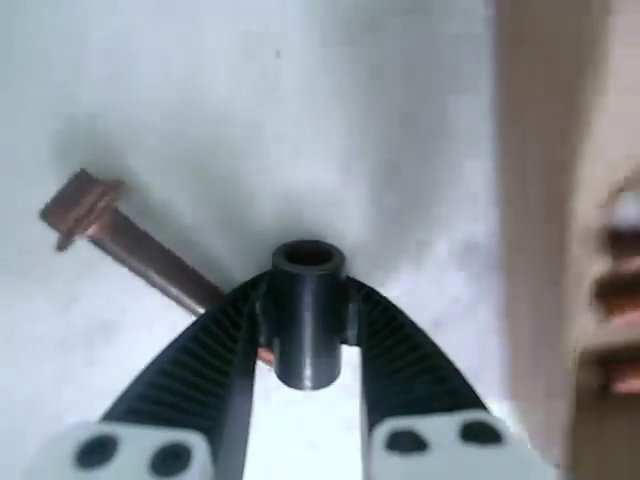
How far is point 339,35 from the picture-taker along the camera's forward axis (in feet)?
0.338

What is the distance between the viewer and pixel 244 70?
0.353 ft

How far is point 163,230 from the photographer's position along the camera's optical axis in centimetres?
12.7

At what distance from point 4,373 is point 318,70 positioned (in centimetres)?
14.9

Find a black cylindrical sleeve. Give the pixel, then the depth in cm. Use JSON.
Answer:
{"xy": [308, 331], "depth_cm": 12.1}

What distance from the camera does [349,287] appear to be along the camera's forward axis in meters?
0.125

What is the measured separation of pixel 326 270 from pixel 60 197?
0.069 m

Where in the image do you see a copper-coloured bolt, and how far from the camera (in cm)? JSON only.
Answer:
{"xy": [129, 246], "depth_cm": 12.0}

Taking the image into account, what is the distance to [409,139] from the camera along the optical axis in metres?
0.114

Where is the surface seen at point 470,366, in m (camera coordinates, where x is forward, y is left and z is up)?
(0.151, -0.047, -0.042)

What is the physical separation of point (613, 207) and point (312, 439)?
0.125m

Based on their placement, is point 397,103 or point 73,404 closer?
point 397,103

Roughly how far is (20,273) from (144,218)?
0.046 m

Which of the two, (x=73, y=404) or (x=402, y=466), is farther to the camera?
(x=73, y=404)

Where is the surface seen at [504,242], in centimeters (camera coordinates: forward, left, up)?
(12.8, -4.9, -0.1)

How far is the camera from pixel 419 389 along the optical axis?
9.1 centimetres

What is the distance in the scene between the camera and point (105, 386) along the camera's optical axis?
157 mm

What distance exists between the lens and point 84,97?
11.0 centimetres

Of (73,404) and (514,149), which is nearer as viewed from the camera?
(514,149)
